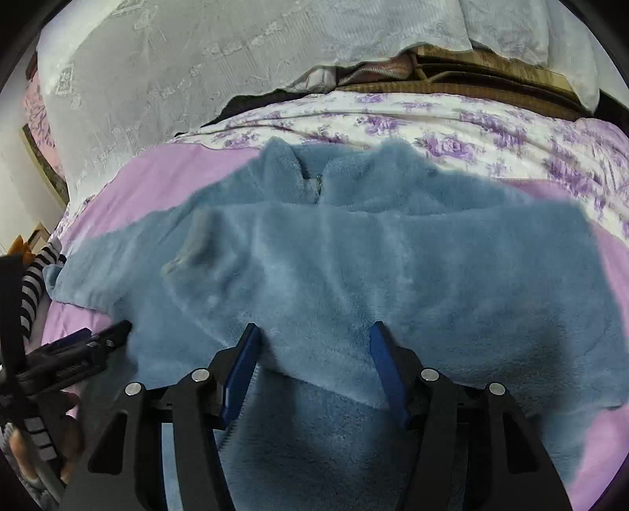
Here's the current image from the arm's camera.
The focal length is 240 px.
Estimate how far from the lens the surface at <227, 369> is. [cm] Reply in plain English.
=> The distance between the lens and the surface at <227, 369> is 7.9 cm.
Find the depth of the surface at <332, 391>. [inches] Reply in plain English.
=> From where the picture was taken, the surface at <332, 391> is about 3.8 in away.
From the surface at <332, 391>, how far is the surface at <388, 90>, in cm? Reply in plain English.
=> The Euclidean distance from the surface at <332, 391> to the surface at <388, 90> measures 52.3 cm.
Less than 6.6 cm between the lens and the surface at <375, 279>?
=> No.
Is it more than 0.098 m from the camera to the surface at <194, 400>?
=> No.
